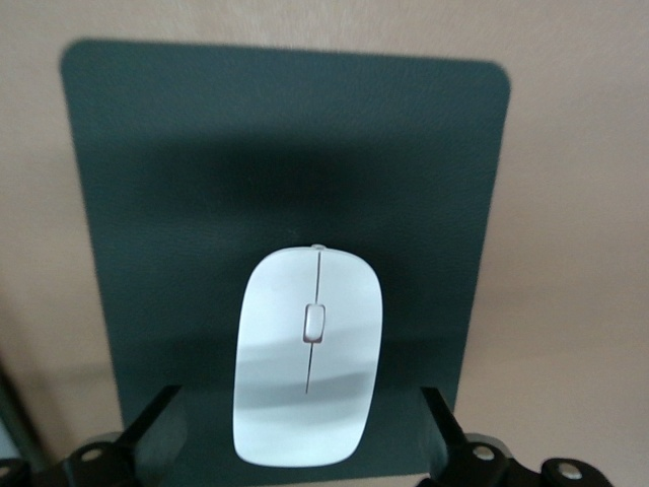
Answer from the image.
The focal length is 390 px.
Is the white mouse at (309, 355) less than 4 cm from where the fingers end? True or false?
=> true
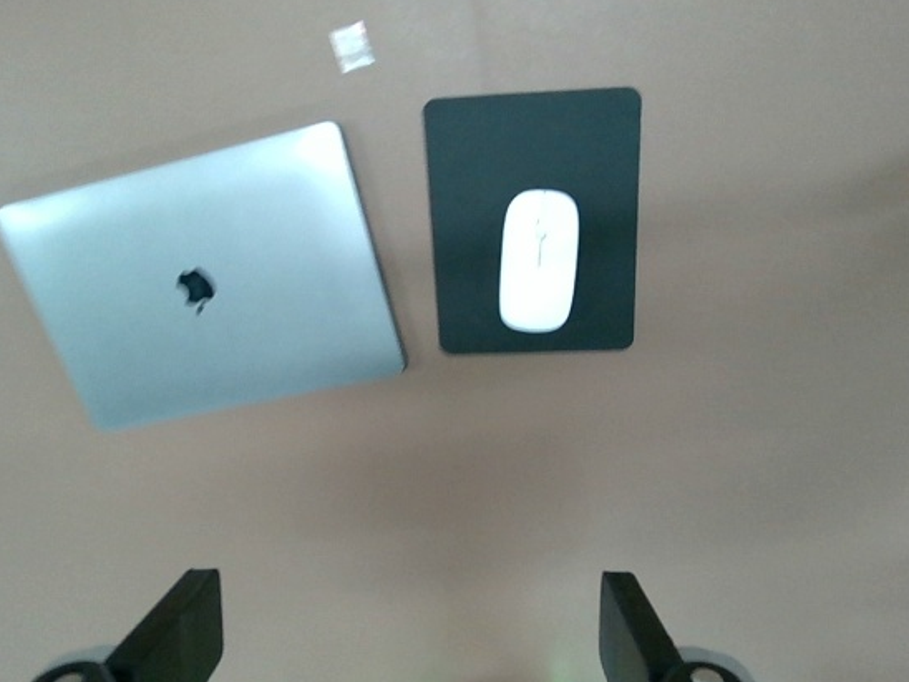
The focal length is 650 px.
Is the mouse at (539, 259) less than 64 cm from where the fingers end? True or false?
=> true
